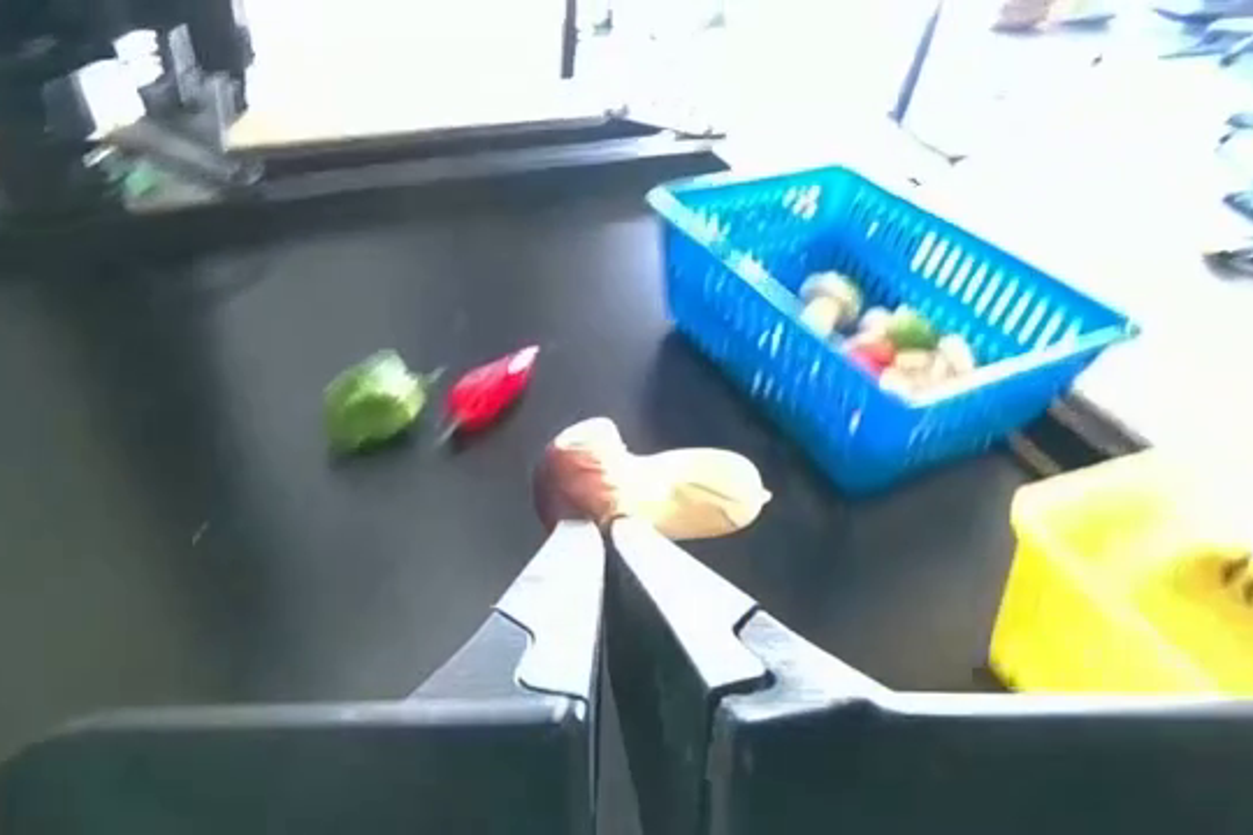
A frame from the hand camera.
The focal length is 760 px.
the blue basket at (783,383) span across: 158 mm
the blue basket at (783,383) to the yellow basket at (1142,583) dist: 128 mm
